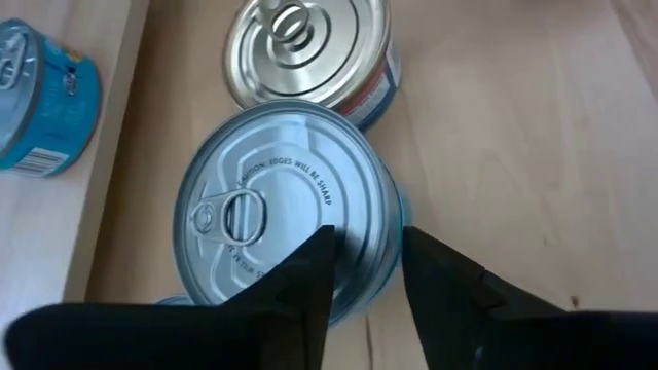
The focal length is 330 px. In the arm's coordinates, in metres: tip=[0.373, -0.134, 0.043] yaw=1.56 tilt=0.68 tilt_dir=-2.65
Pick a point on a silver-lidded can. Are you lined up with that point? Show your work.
Silver-lidded can: at (288, 210)
Spot straight below the gripper: (362, 246)
Offset right in the picture ≈ -0.023 m
Offset up in the picture ≈ 0.013 m
Picture right, in the arm's axes = (cos(yaw), sin(yaw)) = (cos(1.56), sin(1.56)) = (0.011, 1.000)
Picture up, in the arm's axes = (-sin(yaw), cos(yaw)) = (-1.000, 0.011)
Move = offset right × picture right + offset up × picture up = -0.023 × (0.011, 1.000) + 0.013 × (-1.000, 0.011) = (-0.013, -0.023) m
Target = tip + move = (0.373, -0.134) + (-0.013, -0.023) = (0.360, -0.157) m
Length of the move = √((-0.013)² + (-0.023)²) = 0.026 m
Lined up (within 0.02 m)? 0.026 ≥ 0.02, so no
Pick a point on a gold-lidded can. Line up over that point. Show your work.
Gold-lidded can: at (307, 46)
Spot straight below the gripper: (362, 246)
Offset right in the picture ≈ -0.020 m
Offset up in the picture ≈ 0.080 m
Picture right, in the arm's axes = (cos(yaw), sin(yaw)) = (cos(1.56), sin(1.56)) = (0.011, 1.000)
Picture up, in the arm's axes = (-sin(yaw), cos(yaw)) = (-1.000, 0.011)
Move = offset right × picture right + offset up × picture up = -0.020 × (0.011, 1.000) + 0.080 × (-1.000, 0.011) = (-0.080, -0.019) m
Target = tip + move = (0.373, -0.134) + (-0.080, -0.019) = (0.293, -0.153) m
Length of the move = √((-0.080)² + (-0.019)²) = 0.082 m
Lined up before the move (within 0.02 m)? 0.082 ≥ 0.02, so no
